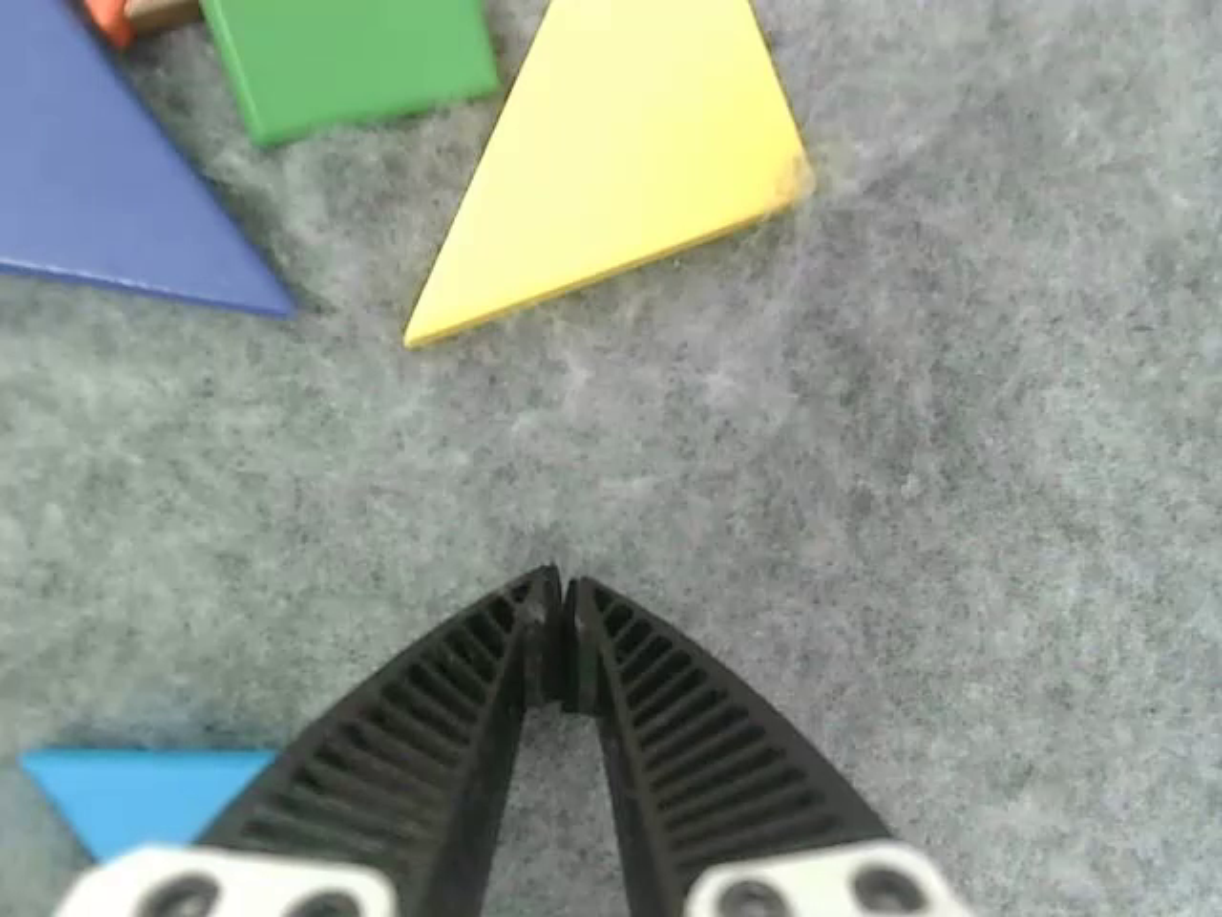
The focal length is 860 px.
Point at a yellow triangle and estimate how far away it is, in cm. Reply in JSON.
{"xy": [631, 155], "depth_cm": 13.5}
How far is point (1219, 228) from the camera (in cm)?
16.7
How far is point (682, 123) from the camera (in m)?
0.14
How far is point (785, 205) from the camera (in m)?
0.14
